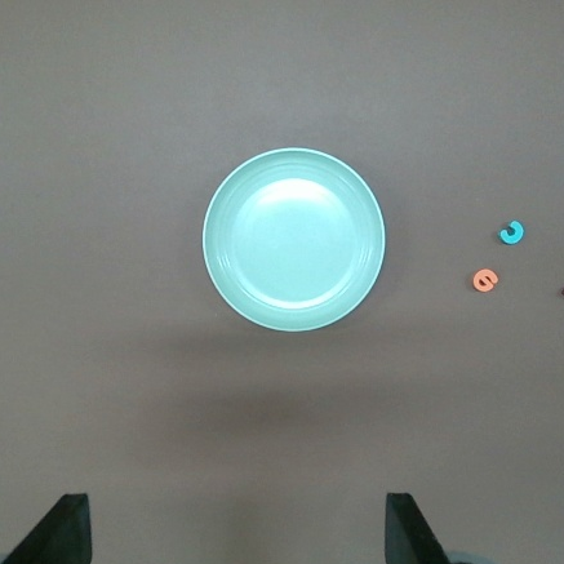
camera-to-empty green plate at column 293, row 238 distance ... 56 cm
